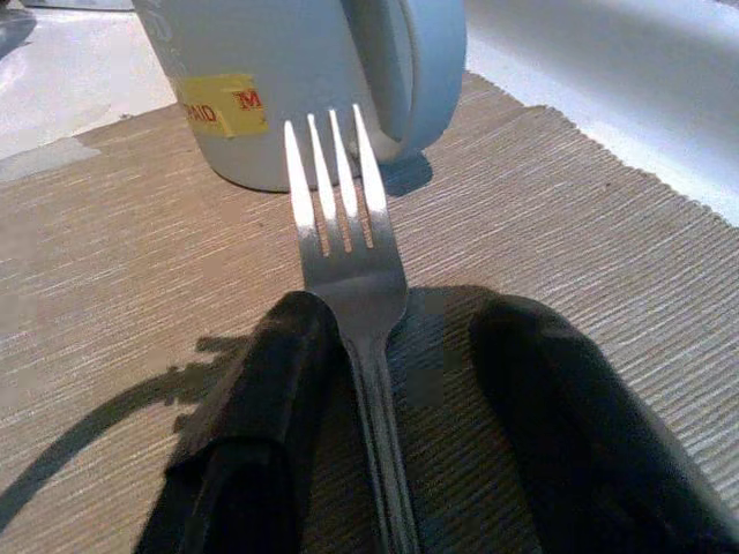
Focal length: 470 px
Q: Is it the surface at x=268, y=324 or the surface at x=520, y=290 that's closer to the camera?
A: The surface at x=268, y=324 is in front.
Q: Depth reading at the surface at x=605, y=383? Round it.
A: Roughly 7cm.
Q: What depth does the camera see the surface at x=77, y=531 at? Round it.
A: That's 9cm.
Q: i need the depth for the surface at x=651, y=282
Round it.
A: 11cm, roughly.
Q: depth of the surface at x=401, y=417
Round it.
A: Close to 9cm.
Q: how far between the surface at x=651, y=282 and the surface at x=77, y=531
Round it.
A: Approximately 13cm.
